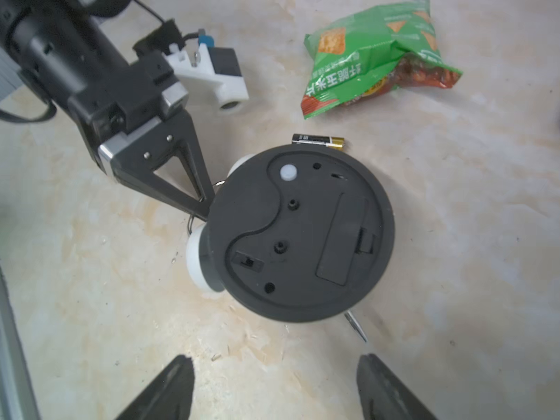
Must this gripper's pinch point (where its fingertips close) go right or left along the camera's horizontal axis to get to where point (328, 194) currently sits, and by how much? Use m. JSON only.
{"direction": "right", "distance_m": 0.030}

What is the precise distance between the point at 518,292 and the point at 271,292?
0.166 metres

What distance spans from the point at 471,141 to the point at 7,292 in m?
0.468

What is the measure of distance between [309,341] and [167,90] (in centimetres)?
18.9

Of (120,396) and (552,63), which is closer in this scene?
(120,396)

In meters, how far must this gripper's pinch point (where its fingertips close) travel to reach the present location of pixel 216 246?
0.067

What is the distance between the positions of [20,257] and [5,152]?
0.178 metres

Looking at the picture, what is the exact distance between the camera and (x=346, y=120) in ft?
0.776

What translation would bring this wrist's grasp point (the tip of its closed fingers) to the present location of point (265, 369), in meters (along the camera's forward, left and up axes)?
(0.074, 0.010, -0.054)

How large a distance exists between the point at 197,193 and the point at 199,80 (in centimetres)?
8.9

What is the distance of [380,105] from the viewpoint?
236 mm

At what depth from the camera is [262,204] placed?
14.5 cm

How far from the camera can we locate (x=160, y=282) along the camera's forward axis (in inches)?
8.28

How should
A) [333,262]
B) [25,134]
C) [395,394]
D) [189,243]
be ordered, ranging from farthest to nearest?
[25,134], [189,243], [333,262], [395,394]

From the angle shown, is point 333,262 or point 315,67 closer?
point 333,262

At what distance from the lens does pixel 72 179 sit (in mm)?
281

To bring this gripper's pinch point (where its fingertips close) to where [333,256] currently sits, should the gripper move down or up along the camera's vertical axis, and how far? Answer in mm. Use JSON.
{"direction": "up", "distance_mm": 32}

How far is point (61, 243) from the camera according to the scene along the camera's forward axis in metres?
0.247

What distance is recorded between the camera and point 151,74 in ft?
0.500

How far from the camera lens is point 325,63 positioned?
20.0 cm

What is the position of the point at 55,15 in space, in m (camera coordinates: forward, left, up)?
(0.146, 0.136, 0.109)

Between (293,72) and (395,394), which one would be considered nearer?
(395,394)

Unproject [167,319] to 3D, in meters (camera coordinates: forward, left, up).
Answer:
(0.196, 0.097, -0.088)

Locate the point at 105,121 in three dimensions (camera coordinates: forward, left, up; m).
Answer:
(0.143, 0.105, 0.050)

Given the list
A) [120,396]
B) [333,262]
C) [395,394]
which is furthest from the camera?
[120,396]

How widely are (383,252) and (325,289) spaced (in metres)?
0.036

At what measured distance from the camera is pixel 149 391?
0.068 m
